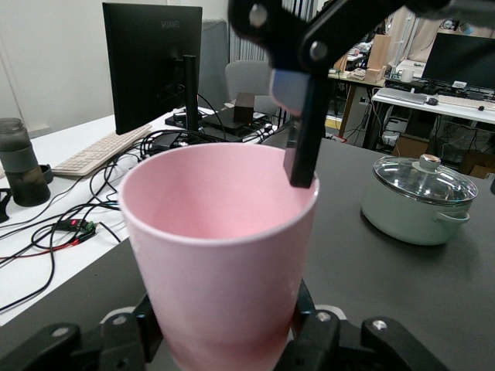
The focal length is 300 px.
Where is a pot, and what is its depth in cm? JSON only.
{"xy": [416, 200], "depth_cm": 65.7}
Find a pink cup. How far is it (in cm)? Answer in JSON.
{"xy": [219, 222], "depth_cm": 15.0}
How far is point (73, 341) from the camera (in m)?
0.107
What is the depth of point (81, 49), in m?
2.164
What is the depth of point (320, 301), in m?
0.571
